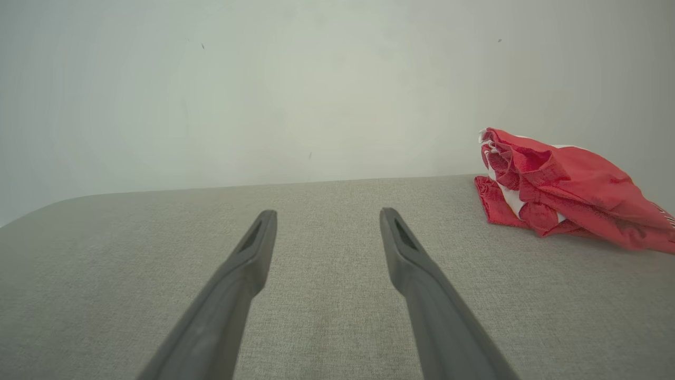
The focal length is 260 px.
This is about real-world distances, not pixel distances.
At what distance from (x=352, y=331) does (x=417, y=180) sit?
0.305m

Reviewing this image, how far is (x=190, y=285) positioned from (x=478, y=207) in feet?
1.129

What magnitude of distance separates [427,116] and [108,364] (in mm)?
601

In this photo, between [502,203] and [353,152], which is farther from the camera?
[353,152]

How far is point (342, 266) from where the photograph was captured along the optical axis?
25.6 cm

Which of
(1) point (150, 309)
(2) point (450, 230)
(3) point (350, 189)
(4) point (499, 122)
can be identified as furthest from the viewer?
(4) point (499, 122)

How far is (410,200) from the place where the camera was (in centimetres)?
36.4

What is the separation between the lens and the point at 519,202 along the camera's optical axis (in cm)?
29.2

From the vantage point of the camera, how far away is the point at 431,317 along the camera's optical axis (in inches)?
2.69

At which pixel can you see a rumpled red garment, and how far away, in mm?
(565, 192), 239 mm

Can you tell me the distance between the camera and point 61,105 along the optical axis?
59.9cm

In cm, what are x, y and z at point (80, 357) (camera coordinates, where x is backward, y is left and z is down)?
(-18.7, 19.7, 11.3)

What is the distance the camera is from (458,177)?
0.435 m

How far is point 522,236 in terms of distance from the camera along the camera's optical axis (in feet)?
0.909

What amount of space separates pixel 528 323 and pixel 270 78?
0.576 meters

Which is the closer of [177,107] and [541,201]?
[541,201]

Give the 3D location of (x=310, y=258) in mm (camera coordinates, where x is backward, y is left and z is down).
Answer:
(-268, 28, 49)

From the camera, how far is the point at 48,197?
28.71 inches
